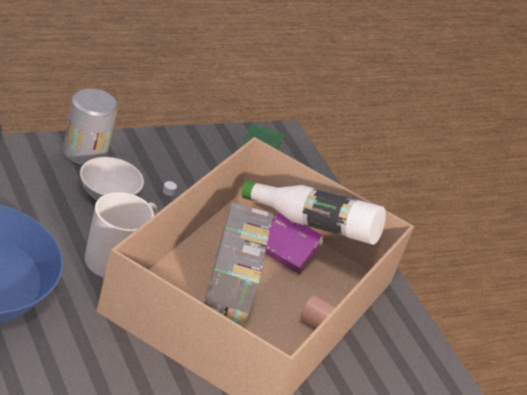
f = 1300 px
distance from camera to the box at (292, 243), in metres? I'd say 2.05 m.
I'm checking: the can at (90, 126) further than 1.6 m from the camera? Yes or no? yes
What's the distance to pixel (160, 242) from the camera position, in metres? Depth: 1.96 m.
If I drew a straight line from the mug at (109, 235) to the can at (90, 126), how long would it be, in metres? It's about 0.26 m.
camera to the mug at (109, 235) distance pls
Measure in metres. The mug at (109, 235) sits about 1.90 m away.
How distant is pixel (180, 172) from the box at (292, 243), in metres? Around 0.26 m.
